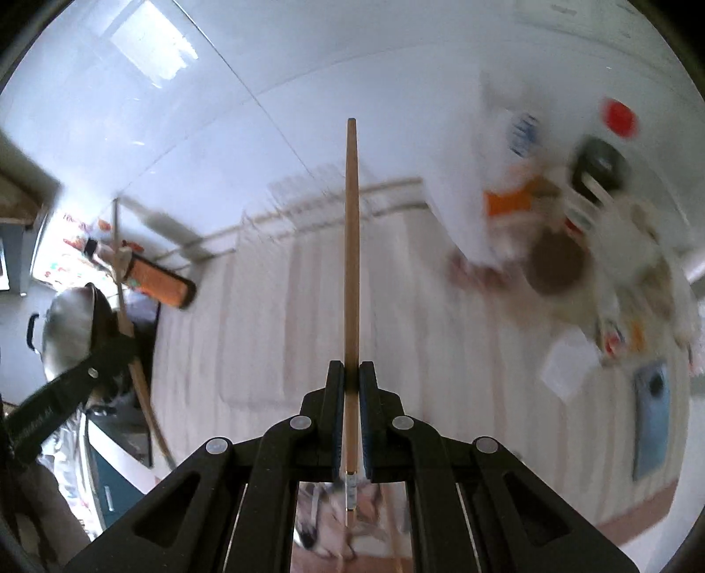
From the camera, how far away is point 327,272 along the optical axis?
406mm

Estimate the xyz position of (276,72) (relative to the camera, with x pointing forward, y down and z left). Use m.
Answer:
(0.194, -0.227, 0.077)

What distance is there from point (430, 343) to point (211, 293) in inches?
16.11

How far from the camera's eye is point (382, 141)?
28.6 cm

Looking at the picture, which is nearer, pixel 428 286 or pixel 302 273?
pixel 428 286

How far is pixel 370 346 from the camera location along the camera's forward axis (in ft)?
1.154

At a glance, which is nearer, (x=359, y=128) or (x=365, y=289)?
(x=359, y=128)

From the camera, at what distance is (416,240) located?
1.235 ft

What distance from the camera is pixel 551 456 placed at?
226 mm

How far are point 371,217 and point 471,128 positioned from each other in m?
0.229

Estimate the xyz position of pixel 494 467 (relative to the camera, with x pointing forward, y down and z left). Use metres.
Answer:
(0.056, 0.044, -0.037)

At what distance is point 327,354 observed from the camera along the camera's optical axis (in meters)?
0.366

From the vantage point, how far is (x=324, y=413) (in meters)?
0.085

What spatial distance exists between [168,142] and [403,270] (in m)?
0.368

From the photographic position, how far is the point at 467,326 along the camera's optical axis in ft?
1.043

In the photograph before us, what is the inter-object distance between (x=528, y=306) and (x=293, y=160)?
35.3 cm

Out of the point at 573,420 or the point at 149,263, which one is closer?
the point at 573,420

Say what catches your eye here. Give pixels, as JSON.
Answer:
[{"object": "lid", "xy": [70, 326]}, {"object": "blue phone", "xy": [652, 418]}]
